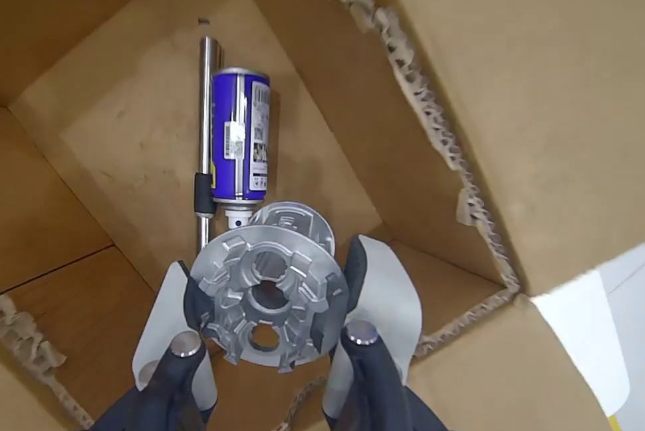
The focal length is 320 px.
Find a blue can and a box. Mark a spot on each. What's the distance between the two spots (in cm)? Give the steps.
Blue can: pixel (241, 93), depth ≈ 22.3 cm
Box: pixel (34, 58), depth ≈ 23.1 cm
Difference across the image ≈ 16.1 cm
Depth difference = 23.1 - 22.3 = 0.8 cm
Distance = √(difference across the image² + depth difference²) = √(16.1² + 0.8²) = 16.1 cm
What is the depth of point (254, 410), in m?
0.208
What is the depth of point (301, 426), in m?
0.175
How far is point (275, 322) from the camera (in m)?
0.100
